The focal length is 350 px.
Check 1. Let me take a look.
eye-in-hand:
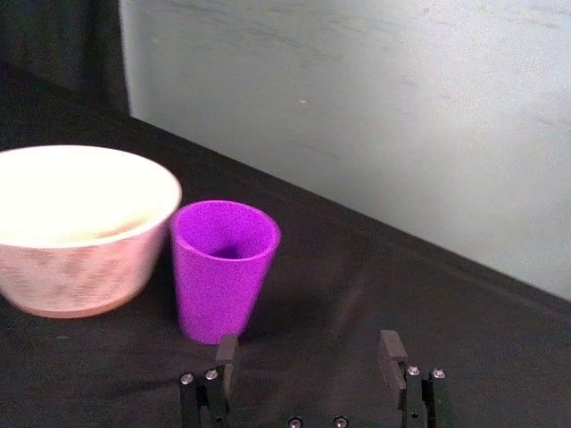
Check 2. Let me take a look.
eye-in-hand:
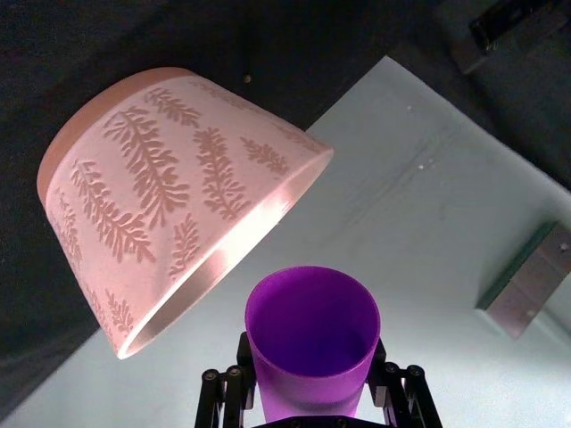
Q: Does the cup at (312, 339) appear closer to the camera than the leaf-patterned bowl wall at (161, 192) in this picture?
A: no
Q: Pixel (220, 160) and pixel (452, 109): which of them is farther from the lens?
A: pixel (452, 109)
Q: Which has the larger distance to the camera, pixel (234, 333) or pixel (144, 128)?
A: pixel (234, 333)
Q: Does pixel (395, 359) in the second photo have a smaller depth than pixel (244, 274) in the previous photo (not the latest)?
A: no
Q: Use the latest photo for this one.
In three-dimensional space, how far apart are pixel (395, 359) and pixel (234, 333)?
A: approx. 340 mm
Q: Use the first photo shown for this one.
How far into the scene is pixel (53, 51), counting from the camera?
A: approx. 776 mm
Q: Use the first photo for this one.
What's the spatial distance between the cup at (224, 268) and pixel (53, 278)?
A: approx. 93 mm
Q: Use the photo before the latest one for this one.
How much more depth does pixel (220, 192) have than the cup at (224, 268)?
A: approx. 230 mm
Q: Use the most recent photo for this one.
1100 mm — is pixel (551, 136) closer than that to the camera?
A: yes
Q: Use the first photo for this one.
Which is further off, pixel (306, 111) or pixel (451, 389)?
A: pixel (306, 111)
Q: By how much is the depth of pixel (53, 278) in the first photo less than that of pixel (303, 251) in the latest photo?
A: 556 mm
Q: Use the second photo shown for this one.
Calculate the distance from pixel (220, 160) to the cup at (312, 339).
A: approx. 95 mm
